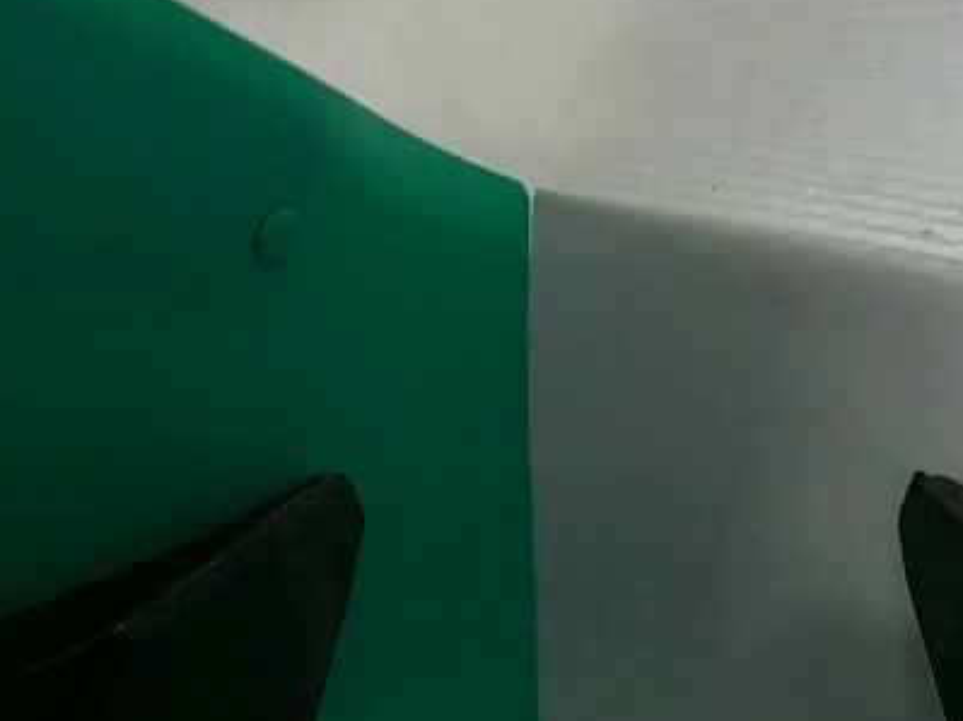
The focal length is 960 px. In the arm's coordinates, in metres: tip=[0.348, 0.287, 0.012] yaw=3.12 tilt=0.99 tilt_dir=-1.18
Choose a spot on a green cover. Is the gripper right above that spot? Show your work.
Green cover: pixel (95, 374)
Spot straight below the gripper: (678, 487)
Offset right in the picture ≈ -0.023 m
Offset up in the picture ≈ 0.018 m
Picture right, in the arm's axes = (cos(yaw), sin(yaw)) = (cos(3.12), sin(3.12)) = (-1.000, 0.022)
Picture up, in the arm's axes = (-sin(yaw), cos(yaw)) = (-0.022, -1.000)
Move = offset right × picture right + offset up × picture up = -0.023 × (-1.000, 0.022) + 0.018 × (-0.022, -1.000) = (0.023, -0.019) m
New position = tip + move = (0.348, 0.287) + (0.023, -0.019) = (0.371, 0.268) m
Distance to move = √(0.023² + (-0.019)²) = 0.030 m
Lined up (within 0.02 m)? 0.030 ≥ 0.02, so no
